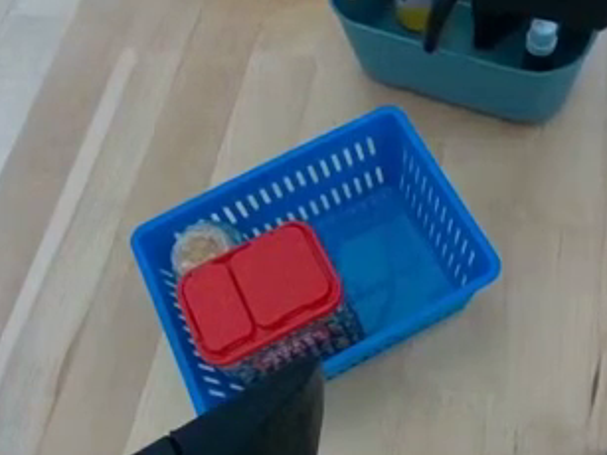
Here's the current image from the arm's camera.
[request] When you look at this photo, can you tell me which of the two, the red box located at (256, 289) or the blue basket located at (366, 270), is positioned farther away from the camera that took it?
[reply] the blue basket
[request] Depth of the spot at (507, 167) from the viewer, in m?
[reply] 0.372 metres
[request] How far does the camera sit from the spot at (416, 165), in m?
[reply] 0.332 metres
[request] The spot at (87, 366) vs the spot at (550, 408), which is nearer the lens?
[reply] the spot at (550, 408)
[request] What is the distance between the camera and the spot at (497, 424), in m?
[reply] 0.307 metres
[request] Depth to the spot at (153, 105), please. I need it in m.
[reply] 0.452 metres
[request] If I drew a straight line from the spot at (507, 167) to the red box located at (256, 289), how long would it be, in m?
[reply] 0.181 metres
